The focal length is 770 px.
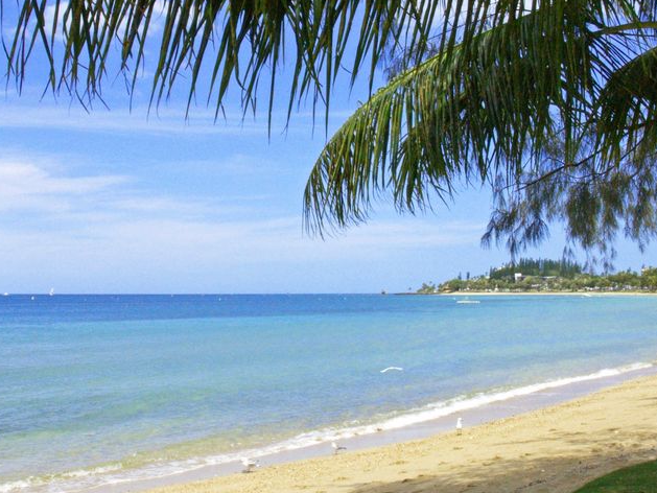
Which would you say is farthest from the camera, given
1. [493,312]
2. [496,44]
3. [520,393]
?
[493,312]

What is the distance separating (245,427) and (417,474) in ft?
20.7

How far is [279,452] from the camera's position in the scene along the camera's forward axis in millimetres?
11508

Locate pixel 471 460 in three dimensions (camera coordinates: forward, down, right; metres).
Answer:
(8.72, 2.39, 1.61)

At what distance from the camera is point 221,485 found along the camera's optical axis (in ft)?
29.7

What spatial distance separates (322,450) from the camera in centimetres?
1138

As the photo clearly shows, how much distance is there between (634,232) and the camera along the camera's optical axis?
6.03 m

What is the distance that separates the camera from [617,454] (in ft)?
25.3

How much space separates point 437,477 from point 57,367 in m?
21.8

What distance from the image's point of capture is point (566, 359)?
24.1 m

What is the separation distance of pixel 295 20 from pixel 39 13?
787 millimetres

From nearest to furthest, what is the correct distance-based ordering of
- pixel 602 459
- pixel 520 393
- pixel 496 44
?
1. pixel 496 44
2. pixel 602 459
3. pixel 520 393

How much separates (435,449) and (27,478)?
5.49 meters

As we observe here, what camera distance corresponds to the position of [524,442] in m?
9.59

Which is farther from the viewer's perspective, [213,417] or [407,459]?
[213,417]

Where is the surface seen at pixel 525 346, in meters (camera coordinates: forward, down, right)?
(30.03, 3.86, 7.68)

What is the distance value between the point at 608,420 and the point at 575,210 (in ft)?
18.7

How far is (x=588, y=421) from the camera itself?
10.9 m

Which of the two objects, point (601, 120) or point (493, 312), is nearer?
point (601, 120)

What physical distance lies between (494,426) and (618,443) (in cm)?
347

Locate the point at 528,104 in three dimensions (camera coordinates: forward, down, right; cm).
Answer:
(457, -85, 120)

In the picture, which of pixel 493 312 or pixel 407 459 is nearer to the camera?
pixel 407 459

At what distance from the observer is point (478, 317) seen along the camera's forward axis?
64.1 m
